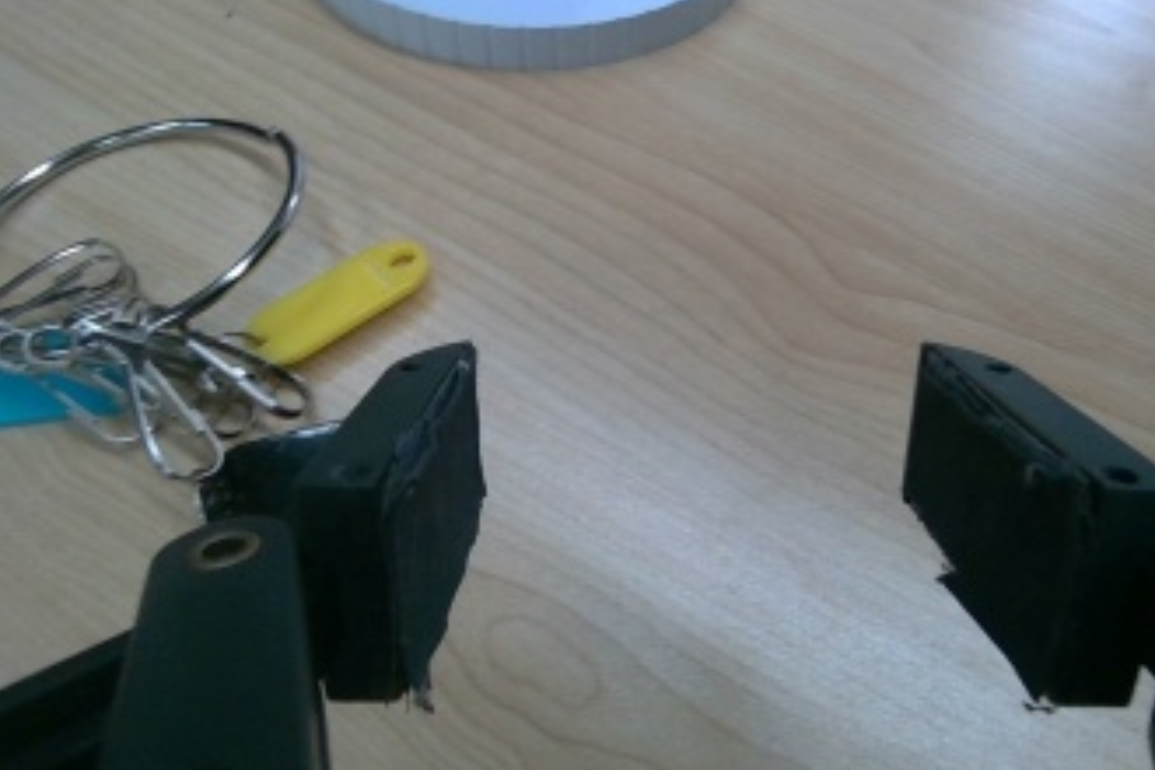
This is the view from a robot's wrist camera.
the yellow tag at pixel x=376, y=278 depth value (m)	0.19
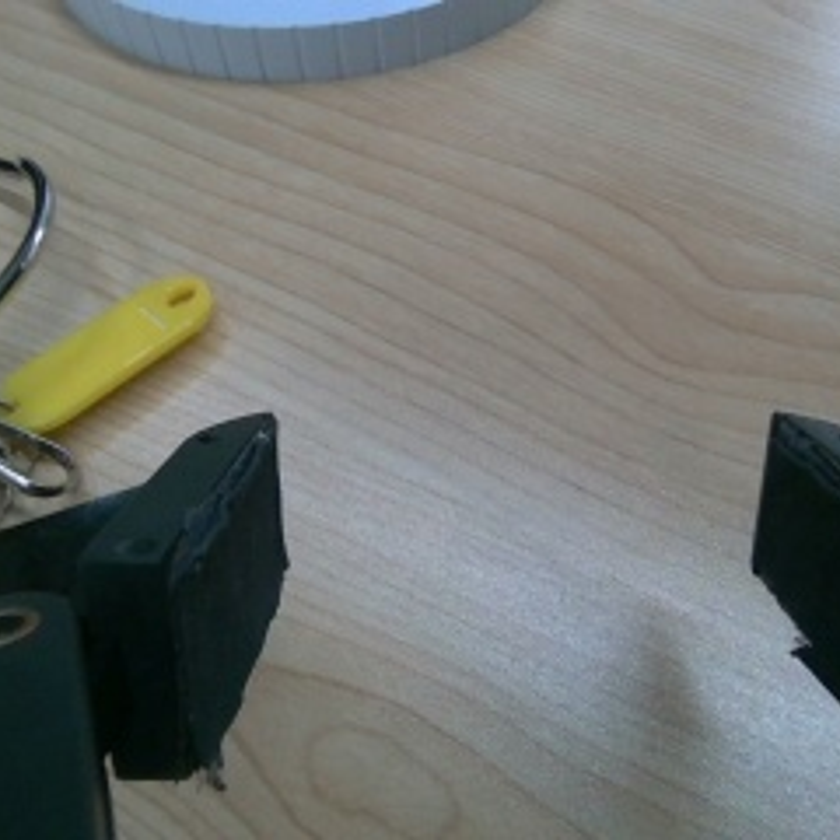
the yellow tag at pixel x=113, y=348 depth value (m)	0.15
